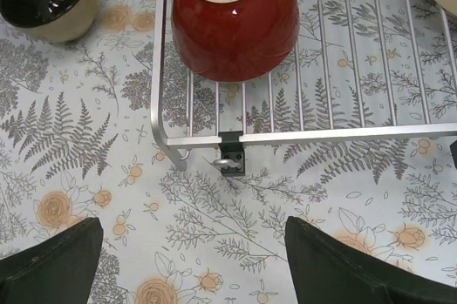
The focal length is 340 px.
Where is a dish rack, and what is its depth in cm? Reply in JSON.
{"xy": [231, 143], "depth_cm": 26.4}
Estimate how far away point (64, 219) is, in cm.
35.8
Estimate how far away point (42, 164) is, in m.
0.382
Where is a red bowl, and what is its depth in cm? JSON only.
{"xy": [235, 16], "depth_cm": 25.2}
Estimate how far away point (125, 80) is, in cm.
38.5
